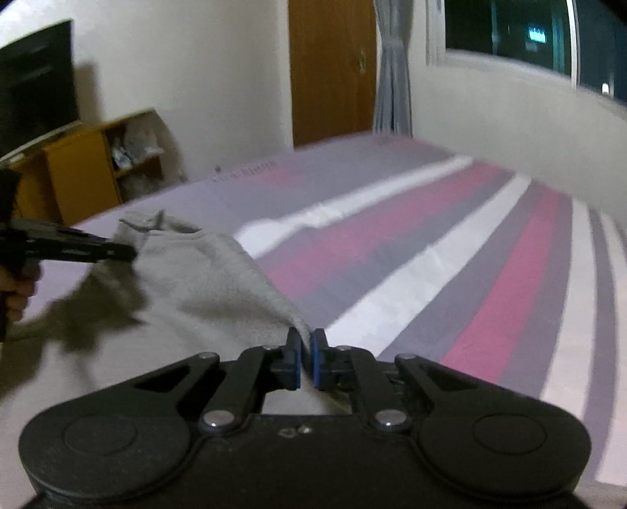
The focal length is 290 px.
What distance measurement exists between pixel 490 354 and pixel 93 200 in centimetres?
167.5

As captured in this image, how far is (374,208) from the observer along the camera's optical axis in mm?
495

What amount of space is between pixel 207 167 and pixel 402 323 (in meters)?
2.19

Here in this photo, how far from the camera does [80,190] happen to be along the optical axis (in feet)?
3.69

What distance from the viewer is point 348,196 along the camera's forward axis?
0.54 meters

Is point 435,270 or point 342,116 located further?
point 342,116

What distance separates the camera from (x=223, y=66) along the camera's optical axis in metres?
1.75

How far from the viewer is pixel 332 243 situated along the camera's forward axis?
1.338 ft

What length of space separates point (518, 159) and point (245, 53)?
2044 millimetres

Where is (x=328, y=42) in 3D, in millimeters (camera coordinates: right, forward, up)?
(158, 1680, 1629)

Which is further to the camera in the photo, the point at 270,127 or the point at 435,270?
the point at 270,127

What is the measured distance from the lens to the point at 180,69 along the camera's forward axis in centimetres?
153.2

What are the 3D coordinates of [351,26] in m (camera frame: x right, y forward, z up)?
(0.304, 1.483, 1.639)

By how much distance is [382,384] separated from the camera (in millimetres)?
72

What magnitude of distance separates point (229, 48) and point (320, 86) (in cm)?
77.8

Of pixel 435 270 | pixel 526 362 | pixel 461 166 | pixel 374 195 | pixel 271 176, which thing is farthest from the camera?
pixel 461 166

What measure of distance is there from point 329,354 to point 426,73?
6.190 ft

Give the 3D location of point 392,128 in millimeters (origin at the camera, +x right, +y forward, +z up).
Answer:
(515, 1587, 833)

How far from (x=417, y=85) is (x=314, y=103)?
0.90 metres

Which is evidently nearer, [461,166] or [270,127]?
[461,166]

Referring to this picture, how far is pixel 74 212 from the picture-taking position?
1146 millimetres

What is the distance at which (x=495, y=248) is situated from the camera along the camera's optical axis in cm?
38.6

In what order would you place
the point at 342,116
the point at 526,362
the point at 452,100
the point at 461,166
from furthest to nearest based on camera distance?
1. the point at 342,116
2. the point at 452,100
3. the point at 461,166
4. the point at 526,362
